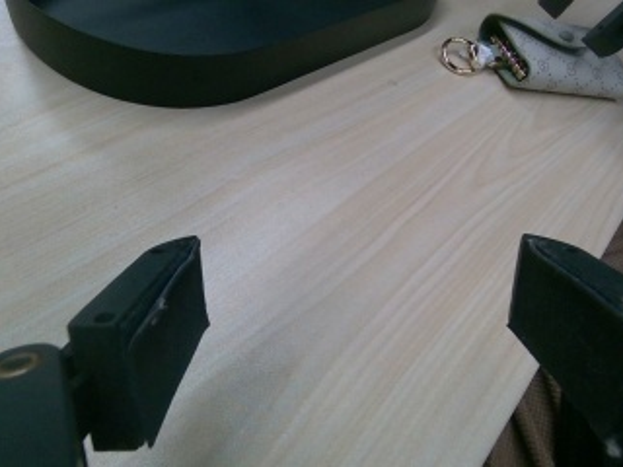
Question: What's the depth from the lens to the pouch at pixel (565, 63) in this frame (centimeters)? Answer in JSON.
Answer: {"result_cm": 27.7}

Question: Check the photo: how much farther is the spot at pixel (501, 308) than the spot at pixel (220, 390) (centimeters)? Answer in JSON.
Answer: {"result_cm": 4.5}

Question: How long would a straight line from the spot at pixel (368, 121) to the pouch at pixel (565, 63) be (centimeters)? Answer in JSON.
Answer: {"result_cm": 15.7}

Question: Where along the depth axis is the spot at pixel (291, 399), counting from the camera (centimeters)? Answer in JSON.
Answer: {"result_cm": 14.1}

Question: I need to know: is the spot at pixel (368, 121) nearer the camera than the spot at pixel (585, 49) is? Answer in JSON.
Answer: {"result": true}

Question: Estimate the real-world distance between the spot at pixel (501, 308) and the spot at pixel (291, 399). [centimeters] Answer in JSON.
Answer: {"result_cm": 10.1}

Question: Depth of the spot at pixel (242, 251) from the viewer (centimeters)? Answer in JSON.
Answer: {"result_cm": 16.7}

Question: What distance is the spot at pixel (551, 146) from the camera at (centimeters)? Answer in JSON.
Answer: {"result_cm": 25.9}

